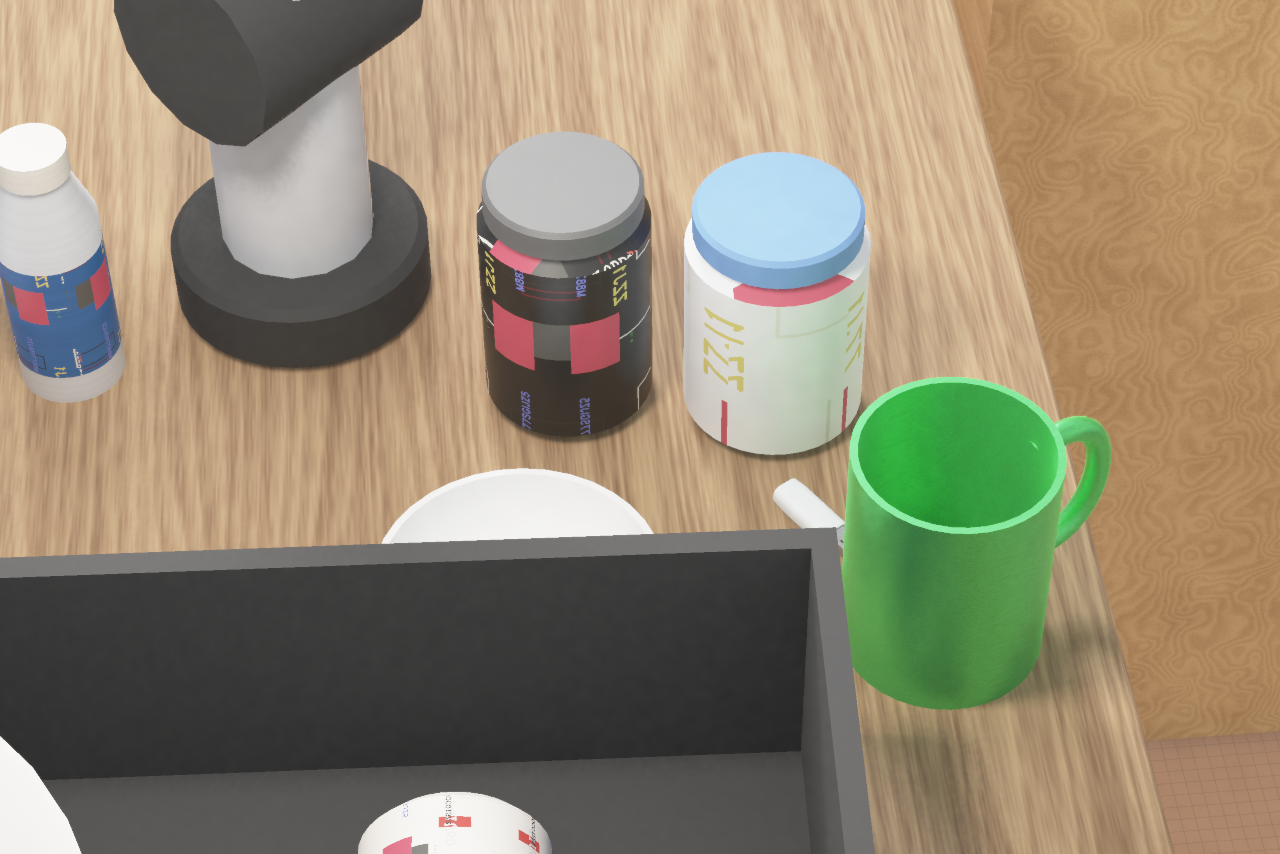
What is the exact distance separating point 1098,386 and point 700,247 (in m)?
0.808

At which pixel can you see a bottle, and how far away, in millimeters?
(55, 270), 1212 millimeters

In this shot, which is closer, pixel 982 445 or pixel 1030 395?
pixel 982 445

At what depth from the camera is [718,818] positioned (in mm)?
1107

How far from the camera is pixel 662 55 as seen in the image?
1427mm

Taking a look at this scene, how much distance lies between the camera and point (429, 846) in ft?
3.331

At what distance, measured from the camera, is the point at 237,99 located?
1.172m

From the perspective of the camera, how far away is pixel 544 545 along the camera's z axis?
1.046m

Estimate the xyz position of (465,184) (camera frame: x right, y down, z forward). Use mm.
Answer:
(-81, -112, 1363)

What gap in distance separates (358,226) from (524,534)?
166mm

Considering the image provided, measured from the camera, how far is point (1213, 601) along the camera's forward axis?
82.99 inches

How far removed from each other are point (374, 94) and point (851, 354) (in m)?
0.317

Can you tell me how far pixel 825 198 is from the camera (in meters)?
1.186

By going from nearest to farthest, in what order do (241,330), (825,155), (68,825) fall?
(68,825) → (241,330) → (825,155)

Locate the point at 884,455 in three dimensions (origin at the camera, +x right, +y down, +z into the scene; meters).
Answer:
(0.095, 0.011, 1.143)

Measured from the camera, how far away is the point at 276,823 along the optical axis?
1107mm

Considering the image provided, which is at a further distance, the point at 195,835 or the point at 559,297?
the point at 559,297

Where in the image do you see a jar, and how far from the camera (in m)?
[566,283], 1.178 m

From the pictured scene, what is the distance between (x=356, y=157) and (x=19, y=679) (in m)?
0.287
